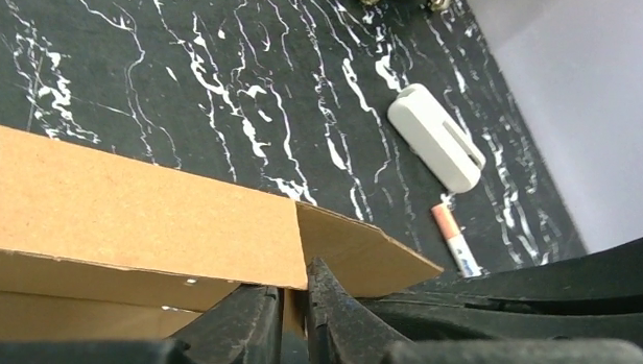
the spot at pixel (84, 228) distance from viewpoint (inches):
3.7
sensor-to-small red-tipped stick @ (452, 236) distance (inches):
15.4
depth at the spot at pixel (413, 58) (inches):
19.0
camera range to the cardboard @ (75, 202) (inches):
3.8
